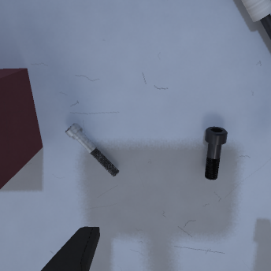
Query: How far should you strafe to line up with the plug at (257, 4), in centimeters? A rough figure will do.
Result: right: 2
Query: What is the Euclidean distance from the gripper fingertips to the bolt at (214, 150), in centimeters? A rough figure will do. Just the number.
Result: 4
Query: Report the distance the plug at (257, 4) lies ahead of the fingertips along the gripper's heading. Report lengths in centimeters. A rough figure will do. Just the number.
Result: 3
